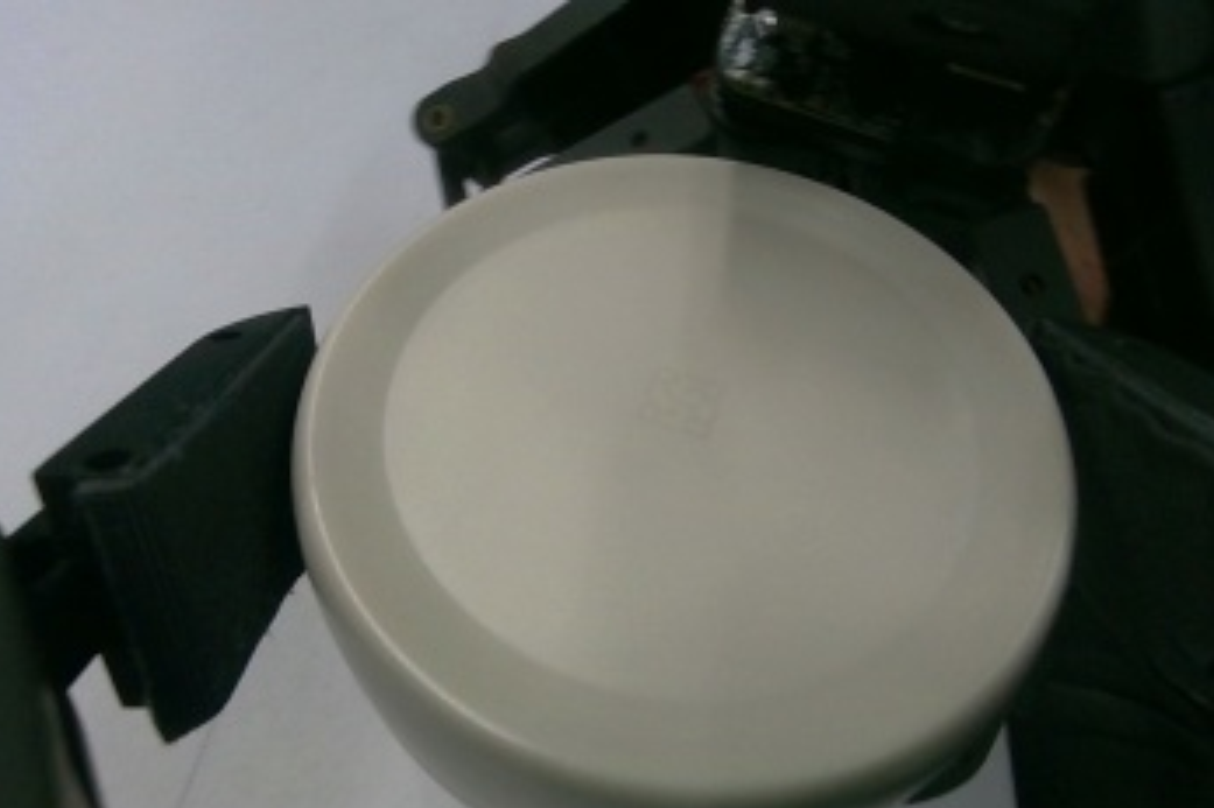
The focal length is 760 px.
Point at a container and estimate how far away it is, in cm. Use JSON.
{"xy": [683, 487], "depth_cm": 7.8}
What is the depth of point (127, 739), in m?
0.188
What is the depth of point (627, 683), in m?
0.067
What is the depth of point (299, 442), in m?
0.079
